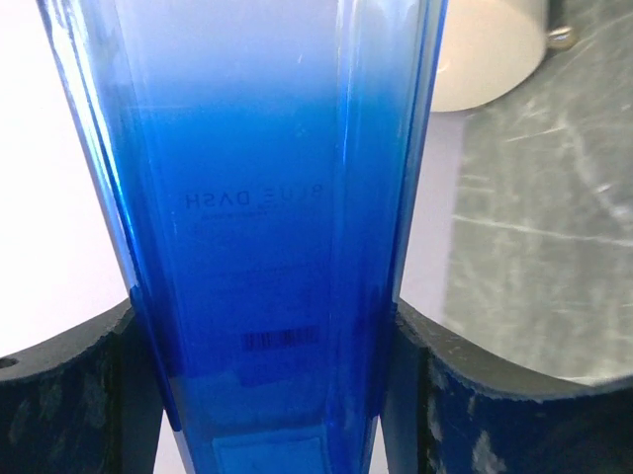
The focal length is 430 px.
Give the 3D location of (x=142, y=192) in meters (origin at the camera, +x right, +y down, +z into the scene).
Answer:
(-0.032, -0.008, 0.078)

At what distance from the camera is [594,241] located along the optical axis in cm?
41.5

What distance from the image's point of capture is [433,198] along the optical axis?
0.663 meters

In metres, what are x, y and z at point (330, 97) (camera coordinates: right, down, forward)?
(0.002, -0.025, 0.077)

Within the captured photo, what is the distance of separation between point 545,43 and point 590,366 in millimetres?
344

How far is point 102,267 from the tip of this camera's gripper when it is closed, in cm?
46.8

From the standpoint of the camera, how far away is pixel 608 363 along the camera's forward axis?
0.377m

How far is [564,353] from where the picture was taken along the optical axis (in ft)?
1.384

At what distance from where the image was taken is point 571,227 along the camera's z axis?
0.445 metres

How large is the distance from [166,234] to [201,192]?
0.011 m

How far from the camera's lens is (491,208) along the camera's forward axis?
57.8 centimetres

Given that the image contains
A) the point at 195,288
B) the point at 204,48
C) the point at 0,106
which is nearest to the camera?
the point at 204,48

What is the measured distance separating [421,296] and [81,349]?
1.954ft

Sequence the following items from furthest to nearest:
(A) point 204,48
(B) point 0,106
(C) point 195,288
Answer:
(B) point 0,106, (C) point 195,288, (A) point 204,48

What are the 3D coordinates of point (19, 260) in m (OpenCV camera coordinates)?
(-0.367, 0.029, 0.505)

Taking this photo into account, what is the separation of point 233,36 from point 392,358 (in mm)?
82

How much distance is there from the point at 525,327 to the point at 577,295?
0.073 metres

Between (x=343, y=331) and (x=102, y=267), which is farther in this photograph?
(x=102, y=267)

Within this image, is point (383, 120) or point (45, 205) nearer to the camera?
point (383, 120)

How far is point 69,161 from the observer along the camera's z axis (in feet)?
1.673

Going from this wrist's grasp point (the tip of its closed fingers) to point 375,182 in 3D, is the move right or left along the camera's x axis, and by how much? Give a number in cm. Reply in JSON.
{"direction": "right", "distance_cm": 2.5}

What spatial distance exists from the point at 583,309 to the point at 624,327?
4.4 centimetres

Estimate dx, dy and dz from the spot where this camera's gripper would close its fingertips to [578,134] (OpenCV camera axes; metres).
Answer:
(0.289, -0.126, 0.312)

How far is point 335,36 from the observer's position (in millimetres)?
73

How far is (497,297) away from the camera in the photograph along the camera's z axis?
531 mm

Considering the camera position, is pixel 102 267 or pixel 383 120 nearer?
pixel 383 120

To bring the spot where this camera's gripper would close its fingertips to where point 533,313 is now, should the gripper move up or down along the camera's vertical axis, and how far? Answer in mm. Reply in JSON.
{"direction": "down", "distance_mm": 65}
